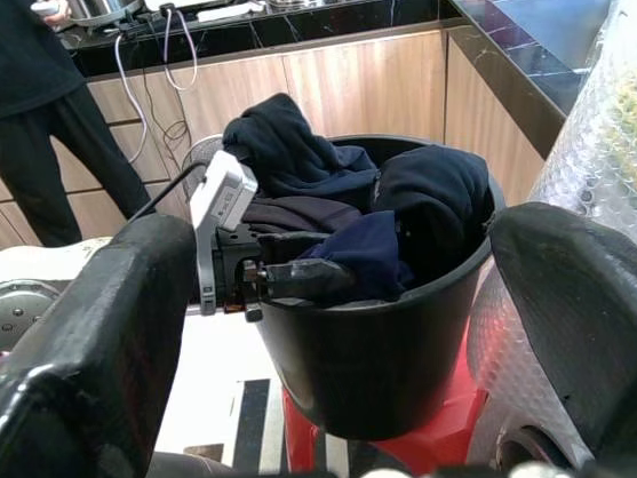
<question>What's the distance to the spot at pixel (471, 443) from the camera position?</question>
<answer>50.1 cm</answer>
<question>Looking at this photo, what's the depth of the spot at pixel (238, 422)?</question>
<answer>111.2 cm</answer>
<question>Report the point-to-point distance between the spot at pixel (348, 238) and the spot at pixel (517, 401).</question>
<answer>19.2 cm</answer>
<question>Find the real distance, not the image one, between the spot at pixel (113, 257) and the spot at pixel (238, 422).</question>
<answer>113.9 cm</answer>
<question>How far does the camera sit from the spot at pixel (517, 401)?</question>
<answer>37.3 cm</answer>
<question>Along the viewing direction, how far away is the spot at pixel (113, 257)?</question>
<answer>7.2 cm</answer>
